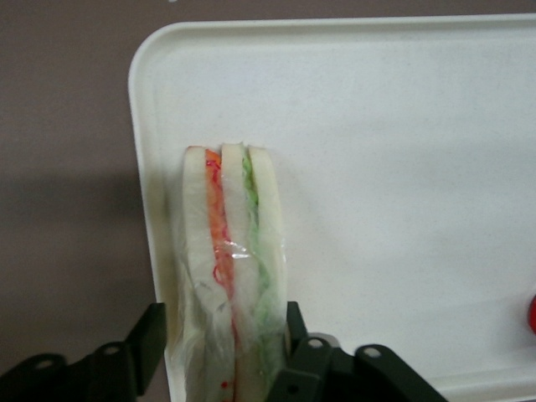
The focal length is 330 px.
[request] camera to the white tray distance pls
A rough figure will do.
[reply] approximately 212 mm
